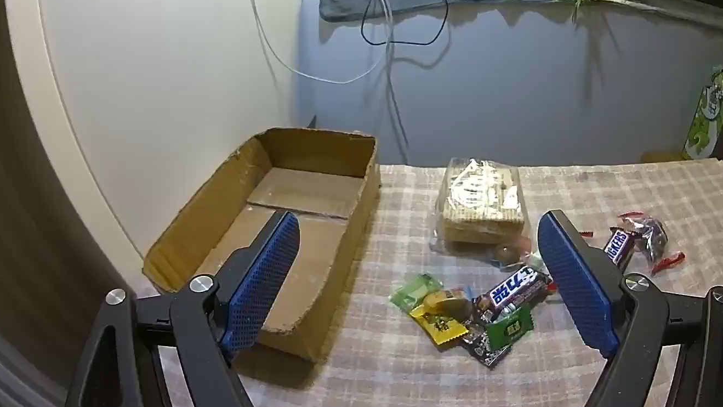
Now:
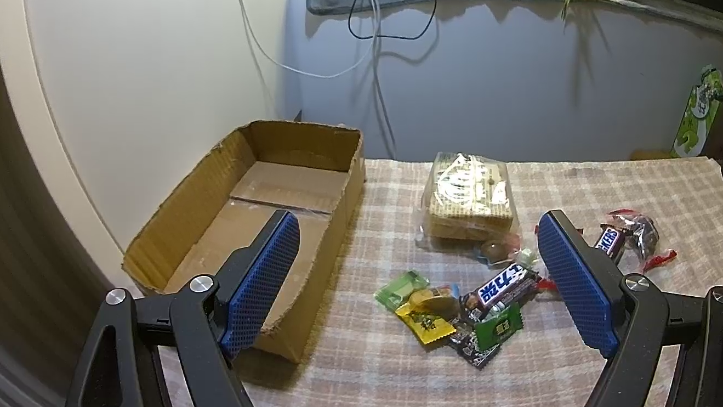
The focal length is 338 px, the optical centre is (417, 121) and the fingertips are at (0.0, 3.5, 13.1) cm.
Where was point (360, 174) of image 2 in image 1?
[376, 180]
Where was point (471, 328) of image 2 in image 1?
[483, 329]
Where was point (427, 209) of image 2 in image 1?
[440, 214]
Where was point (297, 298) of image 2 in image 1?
[315, 300]
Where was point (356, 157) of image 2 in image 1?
[371, 163]
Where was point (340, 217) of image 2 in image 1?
[356, 222]
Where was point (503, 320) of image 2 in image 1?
[514, 321]
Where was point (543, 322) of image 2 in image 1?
[553, 323]
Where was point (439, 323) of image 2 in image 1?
[452, 324]
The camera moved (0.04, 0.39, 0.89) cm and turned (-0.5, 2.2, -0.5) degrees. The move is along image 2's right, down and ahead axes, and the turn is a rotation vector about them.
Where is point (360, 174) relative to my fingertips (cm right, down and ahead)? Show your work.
Same point in image 1: (376, 180)
Lens distortion: small
Corrected for the turn = (376, 180) rotated by (0.5, -2.2, 0.5) degrees = (362, 177)
Shift in y = 177 − 174 = 3 px, too small to triangulate
Depth by eye ≈ 37.0 cm
Right of the camera = (x − centre x) × depth / focal length = (360 − 417) × 37.0 / 338 = -6.2 cm
Down from the camera = (y − centre y) × depth / focal length = (174 − 121) × 37.0 / 338 = 5.8 cm
From the fingertips = (right, down, depth) − fingertips = (-6.2, 5.8, 37.0) − (0.0, 3.5, 13.1) = (-6.2, 2.3, 23.9) cm
Would closing now pinch that exact spot? no
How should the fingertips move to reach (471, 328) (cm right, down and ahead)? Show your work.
Same point in image 1: (483, 329)
Lens distortion: too large to triangulate
Depth by eye ≈ 22.8 cm
Right of the camera ≈ 4.3 cm
Down from the camera ≈ 16.3 cm
From the fingertips = (right, down, depth) − fingertips = (4.3, 16.3, 22.8) − (0.0, 3.5, 13.1) = (4.3, 12.8, 9.7) cm
Would closing now pinch that exact spot? no
